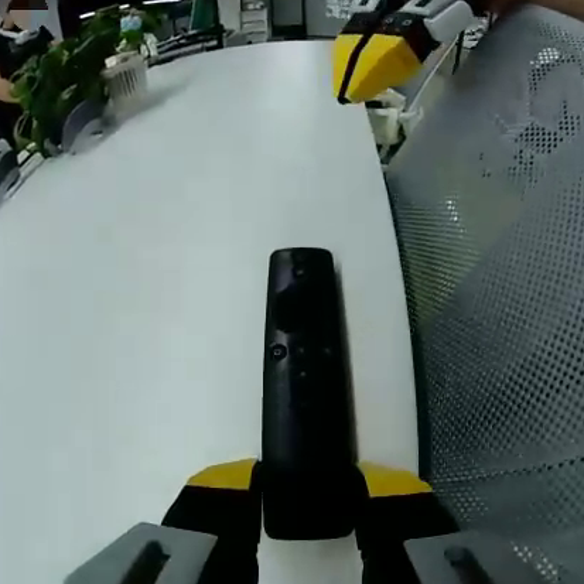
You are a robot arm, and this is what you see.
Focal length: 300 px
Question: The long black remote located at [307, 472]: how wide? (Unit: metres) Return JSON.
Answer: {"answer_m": 0.038}

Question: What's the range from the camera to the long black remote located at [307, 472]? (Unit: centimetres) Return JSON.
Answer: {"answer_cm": 10.6}

